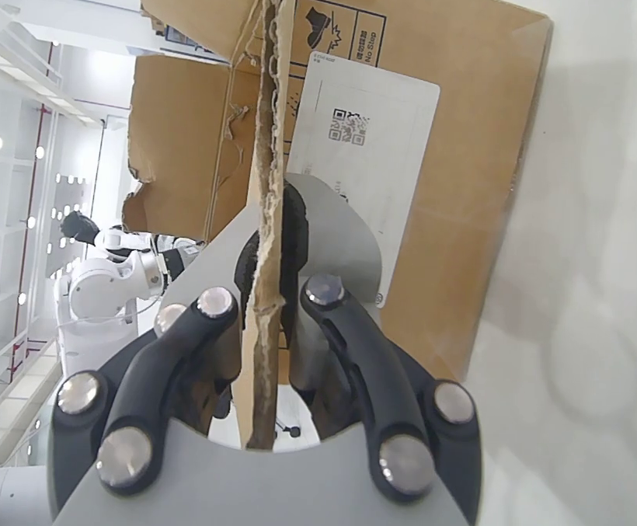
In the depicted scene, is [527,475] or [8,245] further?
[8,245]

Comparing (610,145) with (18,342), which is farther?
(18,342)

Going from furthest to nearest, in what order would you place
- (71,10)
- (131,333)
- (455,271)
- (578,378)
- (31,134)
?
(31,134) → (71,10) → (131,333) → (455,271) → (578,378)

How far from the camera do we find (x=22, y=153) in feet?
21.706

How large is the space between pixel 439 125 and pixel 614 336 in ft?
0.404

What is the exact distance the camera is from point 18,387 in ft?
22.688

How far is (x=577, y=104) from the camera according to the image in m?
0.191

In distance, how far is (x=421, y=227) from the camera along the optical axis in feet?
0.671

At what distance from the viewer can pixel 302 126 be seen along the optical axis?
6.69 inches

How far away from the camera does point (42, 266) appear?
7.297 m

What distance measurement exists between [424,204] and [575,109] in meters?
0.092

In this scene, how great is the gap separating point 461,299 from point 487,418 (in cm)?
7.4

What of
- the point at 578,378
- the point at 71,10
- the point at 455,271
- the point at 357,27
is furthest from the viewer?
the point at 71,10

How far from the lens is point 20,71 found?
5.093 metres

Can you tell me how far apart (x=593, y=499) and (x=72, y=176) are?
9053 mm

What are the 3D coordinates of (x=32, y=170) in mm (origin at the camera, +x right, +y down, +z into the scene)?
(-6111, -1882, 6976)

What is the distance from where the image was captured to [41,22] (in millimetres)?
4319

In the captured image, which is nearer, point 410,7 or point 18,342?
point 410,7

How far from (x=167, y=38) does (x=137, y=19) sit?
0.506 m

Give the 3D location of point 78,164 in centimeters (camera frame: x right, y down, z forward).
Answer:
(-517.8, -203.9, 717.0)

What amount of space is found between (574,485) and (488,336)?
0.268ft

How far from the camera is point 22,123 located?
21.406 feet

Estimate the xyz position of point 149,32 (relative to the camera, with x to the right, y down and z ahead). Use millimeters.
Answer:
(-2562, -3442, 4886)
